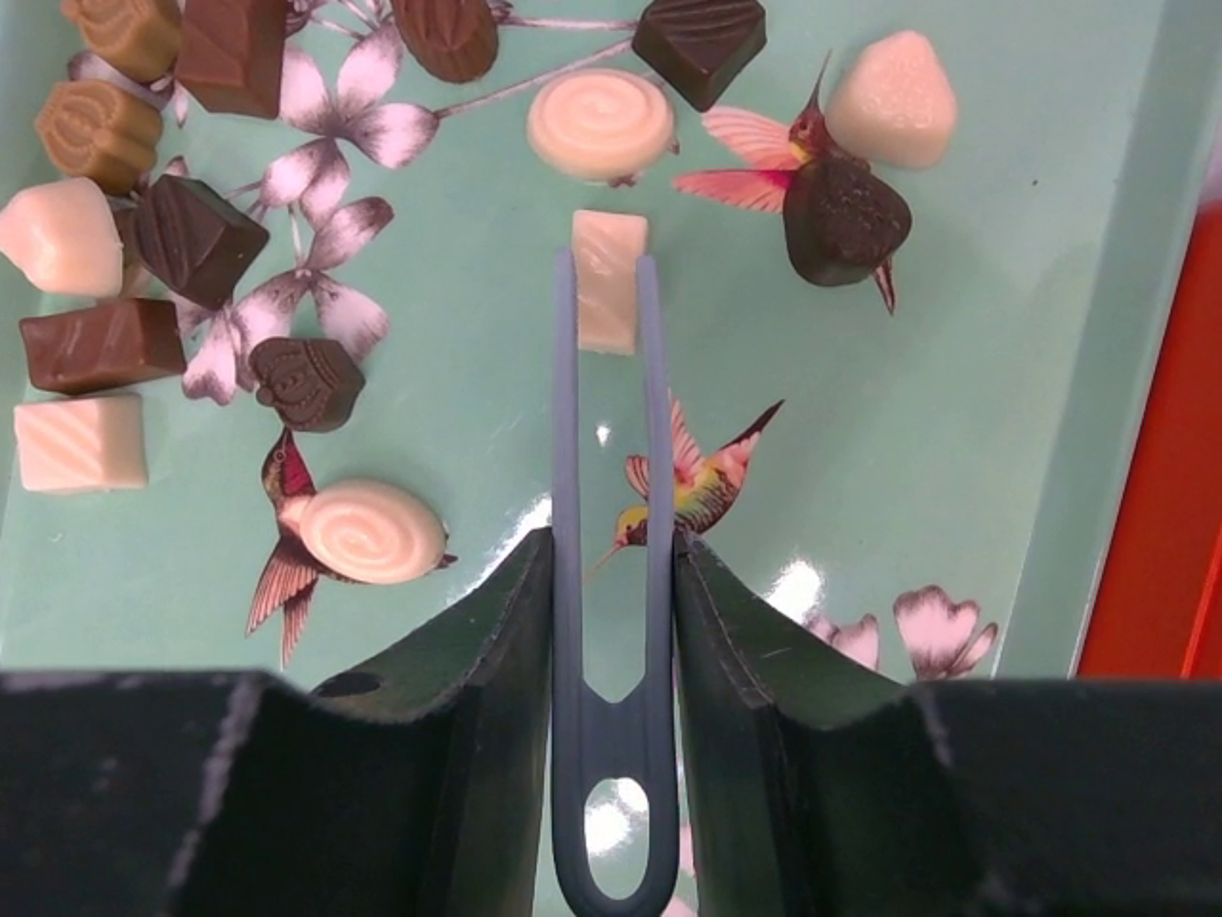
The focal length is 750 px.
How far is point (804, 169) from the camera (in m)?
0.194
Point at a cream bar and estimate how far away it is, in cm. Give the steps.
Pixel: (83, 444)
Edges: (77, 400), (83, 490)
Apparent size = sqrt((83 - 77)^2 + (490 - 400)^2) = 90 px
Real size ≈ 2.3 cm
Depth = focal length * real size / apparent size = 750 * 2.3 / 90 = 19.2 cm
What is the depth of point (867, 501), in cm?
20.5
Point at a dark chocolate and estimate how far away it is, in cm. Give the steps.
Pixel: (197, 243)
Edges: (161, 280), (222, 199)
Apparent size = sqrt((222 - 161)^2 + (280 - 199)^2) = 101 px
Real size ≈ 2.7 cm
Depth = focal length * real size / apparent size = 750 * 2.7 / 101 = 20.0 cm
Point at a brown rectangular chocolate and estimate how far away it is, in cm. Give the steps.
Pixel: (121, 342)
Edges: (94, 306), (110, 387)
Apparent size = sqrt((110 - 94)^2 + (387 - 306)^2) = 83 px
Real size ≈ 2.1 cm
Depth = focal length * real size / apparent size = 750 * 2.1 / 83 = 19.0 cm
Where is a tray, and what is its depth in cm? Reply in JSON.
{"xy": [940, 463], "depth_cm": 20.4}
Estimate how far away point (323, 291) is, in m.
0.203
